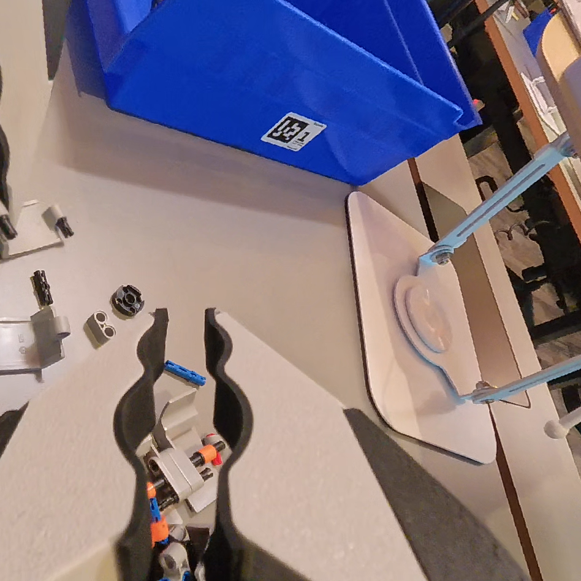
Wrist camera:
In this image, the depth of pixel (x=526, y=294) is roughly 2.747 metres.
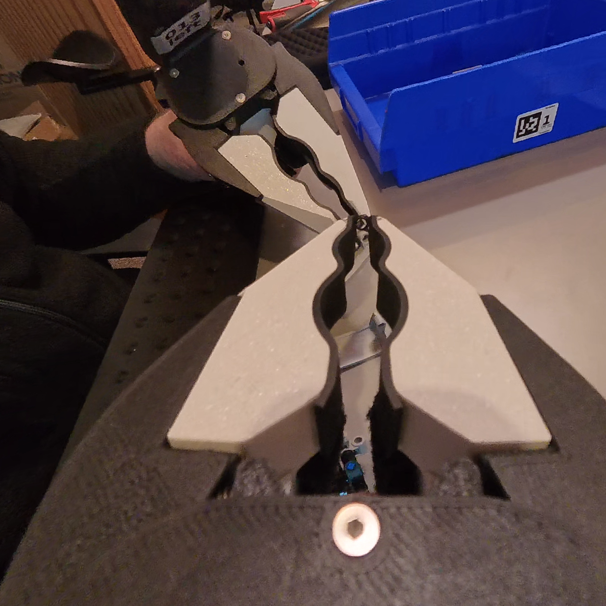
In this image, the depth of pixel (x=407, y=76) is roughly 0.452 metres.
